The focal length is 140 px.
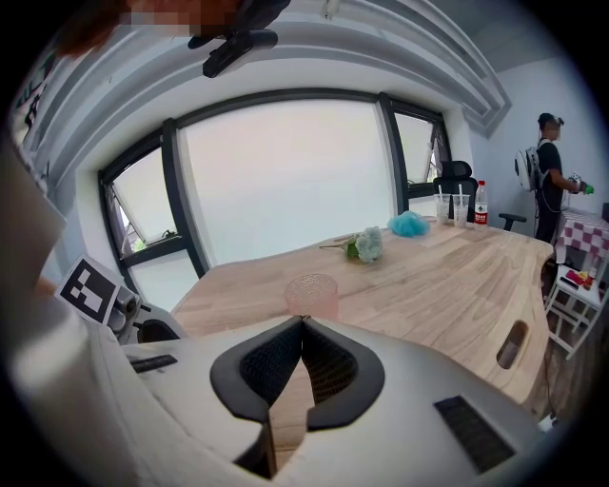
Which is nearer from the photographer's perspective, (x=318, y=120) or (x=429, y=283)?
(x=429, y=283)

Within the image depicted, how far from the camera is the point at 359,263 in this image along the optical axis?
422 mm

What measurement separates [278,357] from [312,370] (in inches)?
1.49

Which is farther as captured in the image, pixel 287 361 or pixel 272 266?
pixel 272 266

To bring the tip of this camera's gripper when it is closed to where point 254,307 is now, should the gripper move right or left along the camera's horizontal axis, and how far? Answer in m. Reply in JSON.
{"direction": "left", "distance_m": 0.116}

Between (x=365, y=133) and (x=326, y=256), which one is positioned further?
(x=365, y=133)

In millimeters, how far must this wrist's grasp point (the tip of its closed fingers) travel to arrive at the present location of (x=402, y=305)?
243

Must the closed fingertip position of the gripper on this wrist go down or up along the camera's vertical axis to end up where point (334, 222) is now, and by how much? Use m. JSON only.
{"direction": "up", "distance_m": 0.198}

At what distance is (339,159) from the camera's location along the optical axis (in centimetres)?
93.1

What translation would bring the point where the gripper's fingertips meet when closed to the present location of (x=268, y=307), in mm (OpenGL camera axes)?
(-79, -101, -206)

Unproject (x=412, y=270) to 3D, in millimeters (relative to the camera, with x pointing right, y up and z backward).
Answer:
(281, -76, -323)

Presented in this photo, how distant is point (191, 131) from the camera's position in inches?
27.24

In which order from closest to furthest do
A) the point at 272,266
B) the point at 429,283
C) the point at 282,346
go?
the point at 282,346 < the point at 429,283 < the point at 272,266

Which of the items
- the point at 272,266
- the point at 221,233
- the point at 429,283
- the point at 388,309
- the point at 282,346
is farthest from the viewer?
the point at 221,233

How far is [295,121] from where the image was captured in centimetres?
81.2

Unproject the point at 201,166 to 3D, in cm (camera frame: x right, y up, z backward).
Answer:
(-70.2, 50.4, -77.6)

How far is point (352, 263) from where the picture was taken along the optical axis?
43.4 cm

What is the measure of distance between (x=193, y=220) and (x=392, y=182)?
154.7 cm

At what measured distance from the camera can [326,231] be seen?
1.046 metres

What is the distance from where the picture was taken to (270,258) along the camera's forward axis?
0.621 meters

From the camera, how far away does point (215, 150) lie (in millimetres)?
767

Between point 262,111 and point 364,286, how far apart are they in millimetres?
1168

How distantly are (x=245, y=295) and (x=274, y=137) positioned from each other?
95.4cm

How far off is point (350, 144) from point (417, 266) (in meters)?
0.987

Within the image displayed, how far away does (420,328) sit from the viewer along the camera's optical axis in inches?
7.00

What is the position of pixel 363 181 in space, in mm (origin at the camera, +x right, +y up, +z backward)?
(448, 465, -1008)

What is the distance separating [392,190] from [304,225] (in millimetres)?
813
